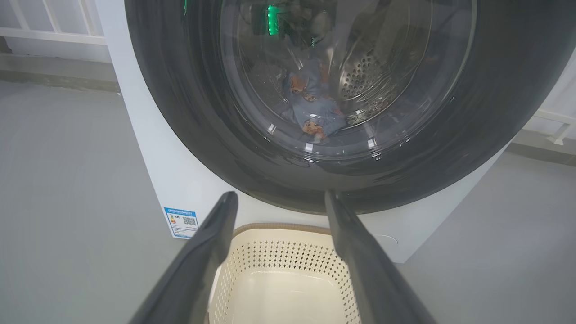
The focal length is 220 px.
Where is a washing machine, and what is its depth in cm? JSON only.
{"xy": [365, 98], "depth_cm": 36.5}
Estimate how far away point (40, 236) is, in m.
0.48
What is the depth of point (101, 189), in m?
0.61
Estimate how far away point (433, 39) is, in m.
0.26
